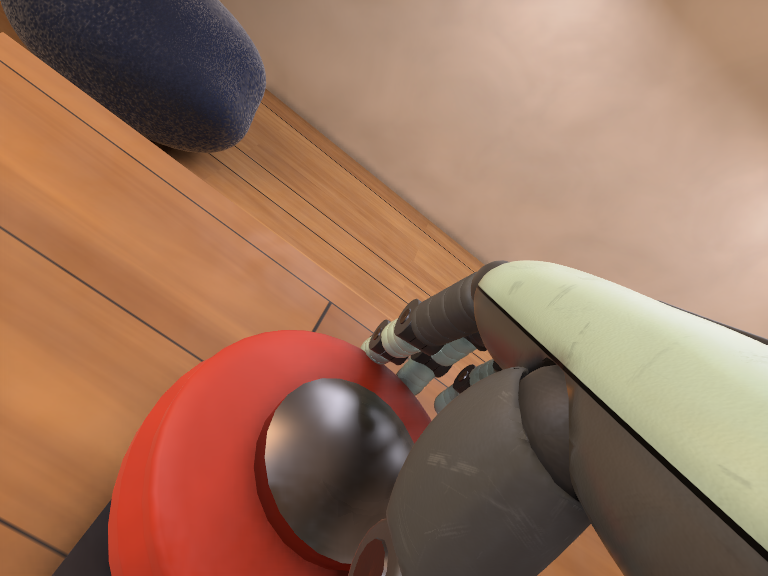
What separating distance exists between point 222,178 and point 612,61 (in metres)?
1.445

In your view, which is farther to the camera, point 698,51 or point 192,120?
point 698,51

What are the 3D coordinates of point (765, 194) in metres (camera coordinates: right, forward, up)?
(1.484, 1.774, 0.364)

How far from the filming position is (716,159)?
1.749 m

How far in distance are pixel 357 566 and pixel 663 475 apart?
0.066 metres

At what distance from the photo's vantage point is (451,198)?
2.102 meters

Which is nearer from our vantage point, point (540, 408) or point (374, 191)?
point (540, 408)

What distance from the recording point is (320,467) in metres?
0.134

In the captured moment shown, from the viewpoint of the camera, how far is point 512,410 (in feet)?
0.242

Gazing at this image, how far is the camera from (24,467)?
17.7 centimetres

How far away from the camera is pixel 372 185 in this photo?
206.7 cm

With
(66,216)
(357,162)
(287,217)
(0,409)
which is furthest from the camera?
(357,162)

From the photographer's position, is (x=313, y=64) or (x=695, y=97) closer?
(x=695, y=97)

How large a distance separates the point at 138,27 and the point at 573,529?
145.6 centimetres

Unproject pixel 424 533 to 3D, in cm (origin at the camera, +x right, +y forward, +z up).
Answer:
(0.7, 7.7, -4.1)

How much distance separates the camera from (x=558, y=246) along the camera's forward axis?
6.903ft

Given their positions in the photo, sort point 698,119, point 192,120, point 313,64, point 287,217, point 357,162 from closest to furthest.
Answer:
point 192,120, point 287,217, point 698,119, point 313,64, point 357,162

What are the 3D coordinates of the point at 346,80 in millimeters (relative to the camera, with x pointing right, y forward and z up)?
(-158, 1923, 875)

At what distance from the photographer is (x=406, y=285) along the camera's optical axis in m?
1.747

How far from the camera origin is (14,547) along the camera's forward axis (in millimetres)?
162

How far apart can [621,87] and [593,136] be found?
19.1 centimetres

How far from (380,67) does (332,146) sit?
39.6 centimetres

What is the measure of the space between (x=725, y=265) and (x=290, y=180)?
1.865 m
